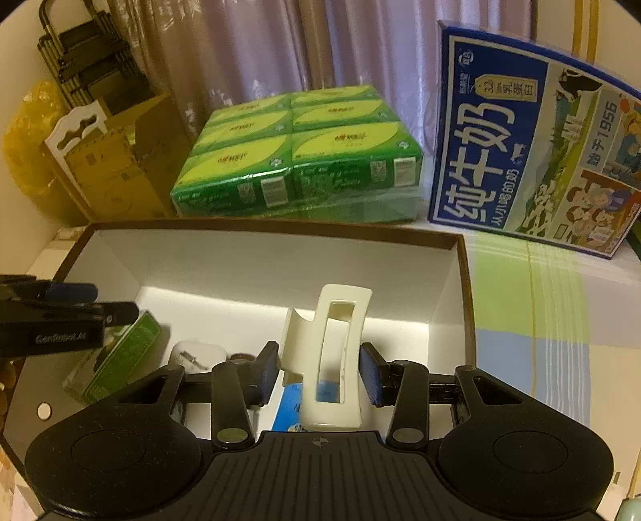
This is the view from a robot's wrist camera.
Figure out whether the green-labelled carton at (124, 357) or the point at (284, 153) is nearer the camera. green-labelled carton at (124, 357)
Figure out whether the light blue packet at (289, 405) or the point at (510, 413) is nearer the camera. point at (510, 413)
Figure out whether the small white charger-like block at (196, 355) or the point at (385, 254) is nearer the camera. point at (385, 254)
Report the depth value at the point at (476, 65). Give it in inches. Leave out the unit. 6.9
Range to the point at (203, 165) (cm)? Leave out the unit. 30.2
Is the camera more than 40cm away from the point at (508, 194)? No.
